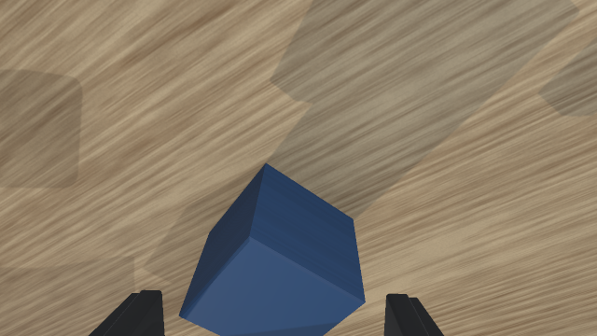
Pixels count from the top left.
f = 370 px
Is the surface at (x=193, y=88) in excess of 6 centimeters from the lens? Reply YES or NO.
YES.

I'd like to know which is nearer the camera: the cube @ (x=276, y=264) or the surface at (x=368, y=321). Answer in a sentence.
I'd say the cube @ (x=276, y=264).

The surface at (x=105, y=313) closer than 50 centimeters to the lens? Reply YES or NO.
YES.

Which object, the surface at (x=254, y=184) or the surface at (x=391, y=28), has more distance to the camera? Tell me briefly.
Farther: the surface at (x=254, y=184)

